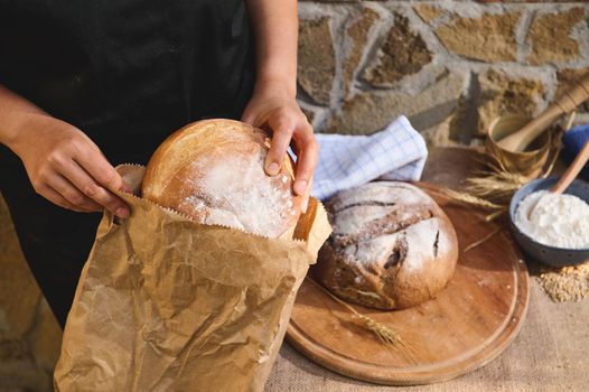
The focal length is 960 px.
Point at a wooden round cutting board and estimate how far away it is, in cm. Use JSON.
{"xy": [428, 324], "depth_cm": 134.4}
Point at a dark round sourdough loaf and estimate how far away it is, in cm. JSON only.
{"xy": [386, 246], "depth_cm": 135.1}
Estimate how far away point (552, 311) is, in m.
1.38
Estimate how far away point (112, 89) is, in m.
1.25
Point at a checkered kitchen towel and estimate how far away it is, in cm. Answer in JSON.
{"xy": [368, 158], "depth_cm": 153.7}
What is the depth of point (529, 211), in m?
1.44
